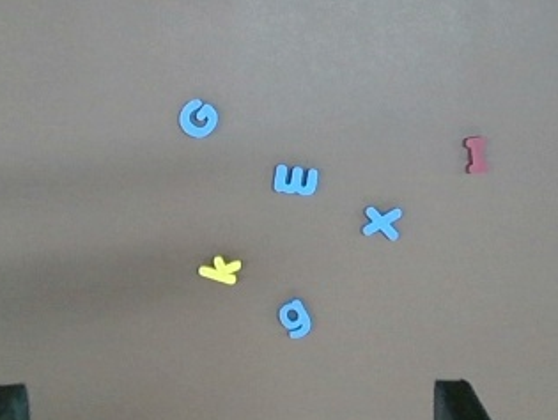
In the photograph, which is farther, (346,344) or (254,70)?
(346,344)

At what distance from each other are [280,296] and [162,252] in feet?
0.367

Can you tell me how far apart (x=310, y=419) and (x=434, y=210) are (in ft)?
0.727

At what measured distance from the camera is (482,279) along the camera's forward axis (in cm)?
62.7

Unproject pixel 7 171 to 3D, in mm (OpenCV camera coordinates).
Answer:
(-231, -34, 582)

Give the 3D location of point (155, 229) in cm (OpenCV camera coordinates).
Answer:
(-10.8, 1.6, 60.1)

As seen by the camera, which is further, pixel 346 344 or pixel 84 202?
pixel 346 344

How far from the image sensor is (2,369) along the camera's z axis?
618 millimetres

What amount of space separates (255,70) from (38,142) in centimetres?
19.5

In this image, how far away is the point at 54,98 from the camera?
0.571m

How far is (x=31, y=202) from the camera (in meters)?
0.589

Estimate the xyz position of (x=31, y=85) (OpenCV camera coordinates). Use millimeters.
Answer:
(-209, -104, 568)

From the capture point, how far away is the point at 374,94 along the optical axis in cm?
58.6

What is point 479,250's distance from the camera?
0.621 m

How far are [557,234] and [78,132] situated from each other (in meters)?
0.432

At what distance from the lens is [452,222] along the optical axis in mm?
614

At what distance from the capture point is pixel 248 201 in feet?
1.970

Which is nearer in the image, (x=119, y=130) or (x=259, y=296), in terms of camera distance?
(x=119, y=130)

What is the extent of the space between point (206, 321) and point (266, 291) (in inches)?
2.35

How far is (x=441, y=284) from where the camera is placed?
625mm

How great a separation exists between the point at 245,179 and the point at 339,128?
9.3 centimetres
